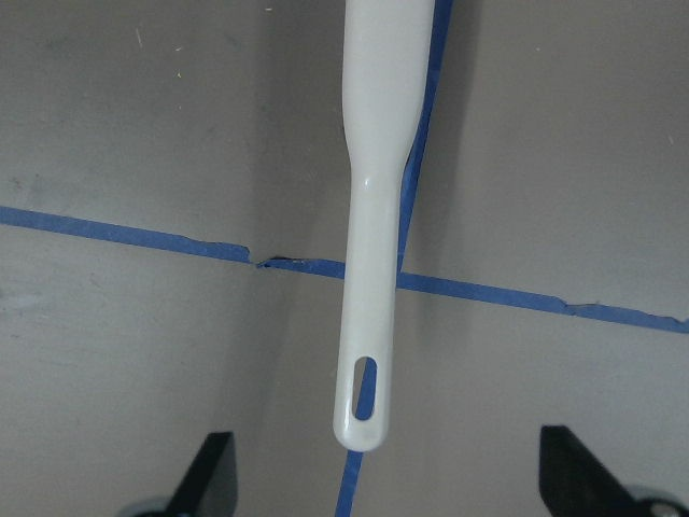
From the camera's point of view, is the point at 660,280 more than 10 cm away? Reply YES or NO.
YES
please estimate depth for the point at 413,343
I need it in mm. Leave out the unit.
306
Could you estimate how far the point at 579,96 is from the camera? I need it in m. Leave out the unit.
0.277
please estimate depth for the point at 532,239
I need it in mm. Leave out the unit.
294
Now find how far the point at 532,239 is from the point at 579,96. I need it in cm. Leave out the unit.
8.3
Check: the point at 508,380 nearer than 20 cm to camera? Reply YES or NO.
NO
